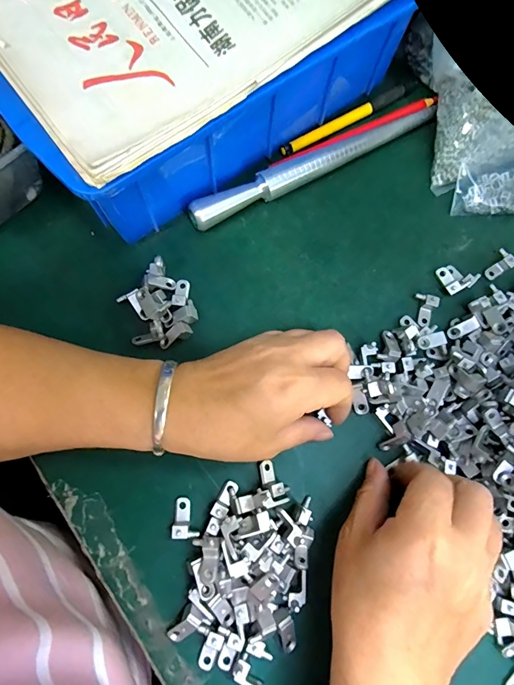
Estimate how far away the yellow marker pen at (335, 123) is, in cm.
32.4
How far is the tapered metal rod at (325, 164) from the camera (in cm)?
30.8
